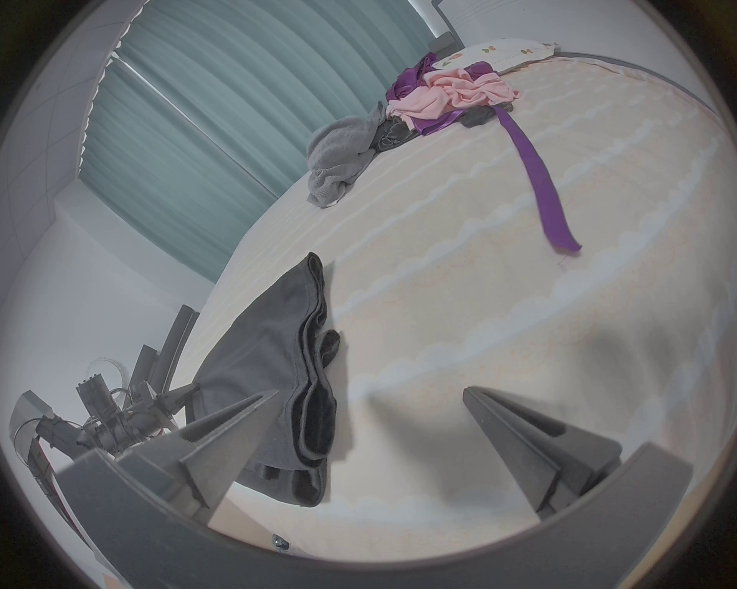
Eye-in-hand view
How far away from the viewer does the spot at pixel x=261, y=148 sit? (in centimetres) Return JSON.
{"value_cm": 118.2}
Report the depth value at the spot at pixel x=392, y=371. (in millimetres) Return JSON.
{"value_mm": 119}
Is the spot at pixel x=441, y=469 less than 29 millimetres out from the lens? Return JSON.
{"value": false}
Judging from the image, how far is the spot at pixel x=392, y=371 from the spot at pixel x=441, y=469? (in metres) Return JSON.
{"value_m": 0.062}
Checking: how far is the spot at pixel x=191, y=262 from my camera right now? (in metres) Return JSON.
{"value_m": 1.974}
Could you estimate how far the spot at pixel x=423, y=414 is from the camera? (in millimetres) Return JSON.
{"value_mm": 93}
